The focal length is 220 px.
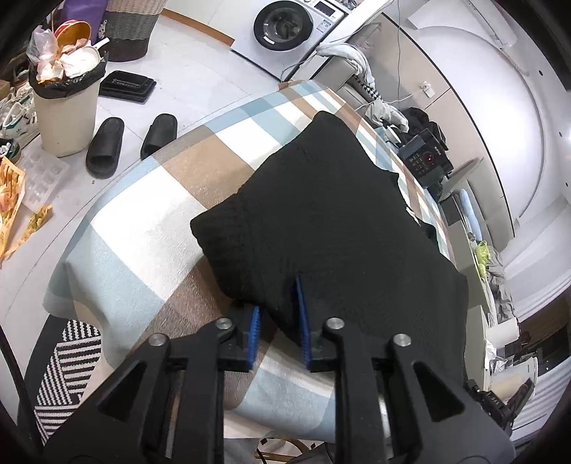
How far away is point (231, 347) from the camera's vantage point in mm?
70

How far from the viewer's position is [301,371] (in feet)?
0.44

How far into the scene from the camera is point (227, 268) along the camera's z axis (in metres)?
0.11

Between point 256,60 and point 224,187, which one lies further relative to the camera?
point 256,60

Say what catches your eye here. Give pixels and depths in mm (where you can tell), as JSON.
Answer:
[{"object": "full bin", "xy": [66, 107]}, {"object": "black knit garment", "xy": [332, 214], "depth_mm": 179}, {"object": "checked tablecloth", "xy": [150, 228], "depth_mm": 121}]

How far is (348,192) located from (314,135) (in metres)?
0.08

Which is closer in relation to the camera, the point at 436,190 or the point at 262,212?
the point at 262,212

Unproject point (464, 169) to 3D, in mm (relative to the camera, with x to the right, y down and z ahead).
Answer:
(2473, -742, 2104)

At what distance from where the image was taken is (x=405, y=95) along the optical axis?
5.897ft

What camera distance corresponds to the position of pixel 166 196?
13.6cm

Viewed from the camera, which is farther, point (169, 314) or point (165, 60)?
point (165, 60)

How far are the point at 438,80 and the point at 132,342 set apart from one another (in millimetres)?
2855

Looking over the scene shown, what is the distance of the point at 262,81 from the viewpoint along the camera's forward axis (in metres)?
1.61

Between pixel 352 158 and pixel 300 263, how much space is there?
19.2cm

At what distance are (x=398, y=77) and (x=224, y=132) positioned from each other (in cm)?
249.2

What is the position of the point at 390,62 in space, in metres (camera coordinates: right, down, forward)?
(1.171, -1.699, 1.623)

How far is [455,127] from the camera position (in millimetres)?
1799

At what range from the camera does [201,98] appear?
1.10 metres
